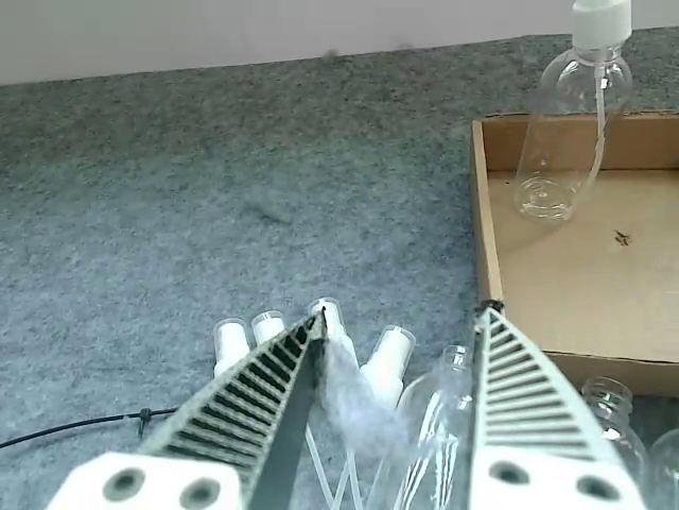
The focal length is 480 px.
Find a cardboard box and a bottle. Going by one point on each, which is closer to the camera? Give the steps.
Cardboard box: at (588, 286), depth ≈ 25.5 cm
Bottle: at (588, 80), depth ≈ 22.0 cm
Compare the depths: 22.0 < 25.5
Closer to the camera: bottle
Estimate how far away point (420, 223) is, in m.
0.295
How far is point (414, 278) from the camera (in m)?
0.271
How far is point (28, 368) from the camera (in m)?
0.264
